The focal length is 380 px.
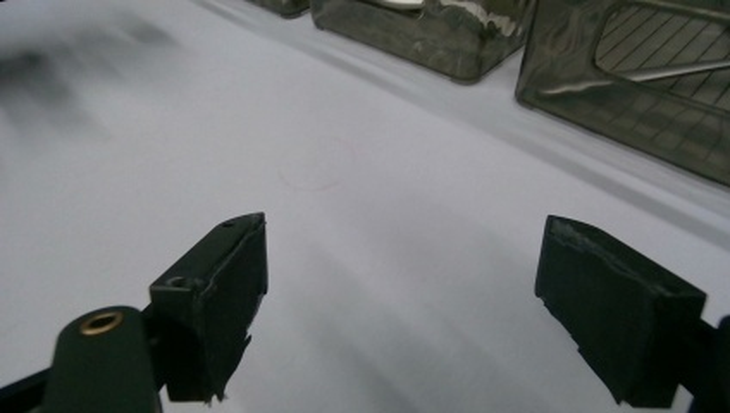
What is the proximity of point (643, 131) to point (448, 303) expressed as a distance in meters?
0.120

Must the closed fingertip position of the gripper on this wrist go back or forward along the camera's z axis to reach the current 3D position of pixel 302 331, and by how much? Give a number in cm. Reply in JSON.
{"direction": "forward", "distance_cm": 2.2}

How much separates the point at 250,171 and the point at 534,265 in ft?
0.457

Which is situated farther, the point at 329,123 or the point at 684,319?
the point at 329,123

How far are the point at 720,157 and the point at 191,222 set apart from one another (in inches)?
8.89

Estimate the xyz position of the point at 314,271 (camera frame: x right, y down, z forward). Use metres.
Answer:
(-0.020, 0.026, 0.150)

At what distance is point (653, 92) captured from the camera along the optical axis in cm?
15.3

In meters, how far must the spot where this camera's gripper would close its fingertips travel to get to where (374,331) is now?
0.042

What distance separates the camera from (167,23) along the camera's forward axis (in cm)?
33.3

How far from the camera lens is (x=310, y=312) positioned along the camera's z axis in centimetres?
13.9

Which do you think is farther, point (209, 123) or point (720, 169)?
point (209, 123)

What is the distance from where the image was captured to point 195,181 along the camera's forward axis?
0.193 m

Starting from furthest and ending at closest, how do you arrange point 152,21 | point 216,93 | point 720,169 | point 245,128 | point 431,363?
point 152,21, point 216,93, point 245,128, point 720,169, point 431,363

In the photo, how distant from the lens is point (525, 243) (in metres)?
0.147

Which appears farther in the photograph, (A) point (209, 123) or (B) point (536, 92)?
(A) point (209, 123)

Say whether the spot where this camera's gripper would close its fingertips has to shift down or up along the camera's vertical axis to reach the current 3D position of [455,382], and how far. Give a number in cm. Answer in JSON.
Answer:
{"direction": "down", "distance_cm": 4.9}

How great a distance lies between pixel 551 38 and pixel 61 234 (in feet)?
0.822

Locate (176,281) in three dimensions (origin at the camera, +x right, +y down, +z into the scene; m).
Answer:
(-0.032, 0.013, 0.063)

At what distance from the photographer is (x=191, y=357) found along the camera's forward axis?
0.210ft

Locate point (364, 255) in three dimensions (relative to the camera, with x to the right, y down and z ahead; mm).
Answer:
(0, 20, 152)

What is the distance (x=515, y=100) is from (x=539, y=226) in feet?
0.287

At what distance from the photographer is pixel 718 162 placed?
0.150m

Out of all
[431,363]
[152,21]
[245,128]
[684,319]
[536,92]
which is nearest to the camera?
[684,319]

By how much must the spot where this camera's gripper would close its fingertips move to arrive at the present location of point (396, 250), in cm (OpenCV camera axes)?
(0.4, 1.1, 3.9)

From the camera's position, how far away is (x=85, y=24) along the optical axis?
349 mm

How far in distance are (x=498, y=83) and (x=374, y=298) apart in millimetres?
152

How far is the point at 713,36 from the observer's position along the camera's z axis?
0.748 ft
